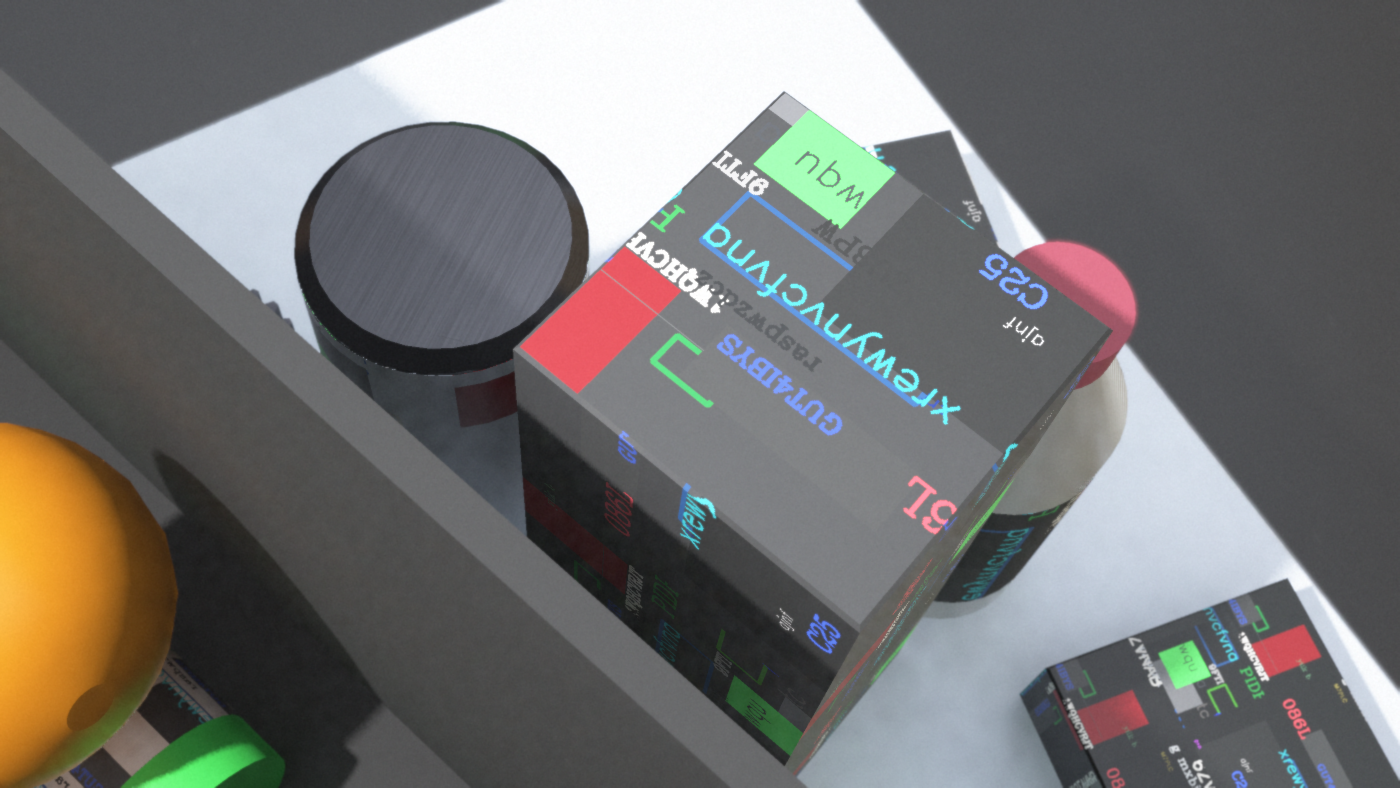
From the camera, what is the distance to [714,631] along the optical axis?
292mm

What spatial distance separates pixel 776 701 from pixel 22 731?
14.9 cm

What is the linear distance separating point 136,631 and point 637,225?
223mm

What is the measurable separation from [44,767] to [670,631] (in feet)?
0.433

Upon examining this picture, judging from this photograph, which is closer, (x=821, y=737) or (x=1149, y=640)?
(x=821, y=737)

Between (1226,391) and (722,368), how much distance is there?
123.5 cm

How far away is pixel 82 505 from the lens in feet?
1.048

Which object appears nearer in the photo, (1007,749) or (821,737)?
(821,737)

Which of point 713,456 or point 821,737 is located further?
point 821,737

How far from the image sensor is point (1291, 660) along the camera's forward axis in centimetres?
42.2

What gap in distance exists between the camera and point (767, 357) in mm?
259

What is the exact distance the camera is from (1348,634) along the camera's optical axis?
17.98 inches

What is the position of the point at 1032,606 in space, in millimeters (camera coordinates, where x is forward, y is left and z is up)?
(453, -96, -61)

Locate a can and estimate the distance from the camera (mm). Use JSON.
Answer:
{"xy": [442, 284], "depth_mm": 346}

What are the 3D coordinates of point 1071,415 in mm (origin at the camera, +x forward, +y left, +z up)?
(350, -83, -5)

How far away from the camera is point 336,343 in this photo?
345 millimetres

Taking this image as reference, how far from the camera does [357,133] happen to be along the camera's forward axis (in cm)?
50.5

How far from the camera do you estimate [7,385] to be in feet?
1.496
